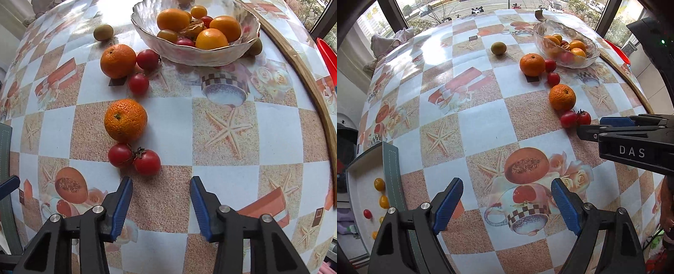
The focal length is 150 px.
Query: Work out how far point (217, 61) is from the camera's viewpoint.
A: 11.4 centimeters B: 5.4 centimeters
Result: A: 11.4 centimeters
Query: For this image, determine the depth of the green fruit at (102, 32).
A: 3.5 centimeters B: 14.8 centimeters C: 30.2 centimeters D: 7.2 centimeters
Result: B: 14.8 centimeters
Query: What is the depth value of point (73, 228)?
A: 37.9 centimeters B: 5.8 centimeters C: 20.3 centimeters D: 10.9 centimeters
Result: B: 5.8 centimeters
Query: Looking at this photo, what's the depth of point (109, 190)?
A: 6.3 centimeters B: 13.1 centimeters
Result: B: 13.1 centimeters
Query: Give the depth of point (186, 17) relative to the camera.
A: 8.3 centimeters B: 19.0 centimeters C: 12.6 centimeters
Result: C: 12.6 centimeters
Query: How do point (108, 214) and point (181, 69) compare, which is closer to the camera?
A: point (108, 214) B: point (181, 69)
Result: A: point (108, 214)
